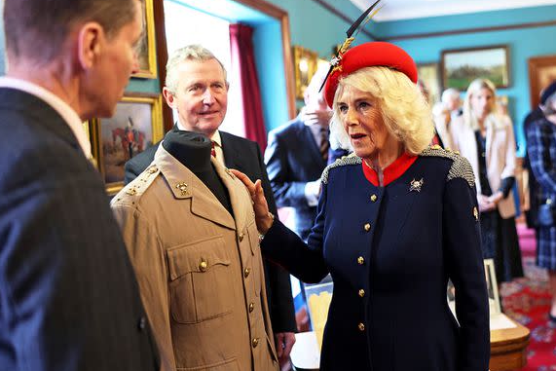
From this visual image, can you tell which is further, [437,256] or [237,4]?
[237,4]

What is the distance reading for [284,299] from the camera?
220 centimetres

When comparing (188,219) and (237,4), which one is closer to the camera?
(188,219)

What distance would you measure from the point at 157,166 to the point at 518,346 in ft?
6.88

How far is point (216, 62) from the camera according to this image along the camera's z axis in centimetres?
231

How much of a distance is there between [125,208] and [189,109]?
3.22 ft

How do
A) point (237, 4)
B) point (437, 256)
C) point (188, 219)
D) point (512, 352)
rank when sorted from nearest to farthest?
point (188, 219) < point (437, 256) < point (512, 352) < point (237, 4)

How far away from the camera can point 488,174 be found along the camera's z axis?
469 centimetres

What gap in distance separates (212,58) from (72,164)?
149 centimetres

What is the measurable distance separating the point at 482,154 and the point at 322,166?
188 centimetres

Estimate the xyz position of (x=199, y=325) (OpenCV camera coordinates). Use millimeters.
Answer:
(-187, 333, 1389)

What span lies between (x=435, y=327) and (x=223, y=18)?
14.5 feet

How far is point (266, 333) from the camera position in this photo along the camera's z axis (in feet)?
5.33

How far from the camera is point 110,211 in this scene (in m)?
0.95

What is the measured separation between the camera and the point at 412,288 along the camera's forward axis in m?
1.68

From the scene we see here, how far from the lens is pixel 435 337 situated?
1.66 meters

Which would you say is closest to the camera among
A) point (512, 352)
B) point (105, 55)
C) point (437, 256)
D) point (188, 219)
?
point (105, 55)

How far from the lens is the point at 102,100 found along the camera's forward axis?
1.00 m

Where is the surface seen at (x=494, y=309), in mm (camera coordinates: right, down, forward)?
(1134, 649, 3040)

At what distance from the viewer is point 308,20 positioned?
6.83 m

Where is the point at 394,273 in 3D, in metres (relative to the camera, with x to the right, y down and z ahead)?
(0.34, 0.25, 1.68)

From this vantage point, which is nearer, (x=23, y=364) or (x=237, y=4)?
(x=23, y=364)

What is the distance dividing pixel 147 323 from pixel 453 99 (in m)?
5.58
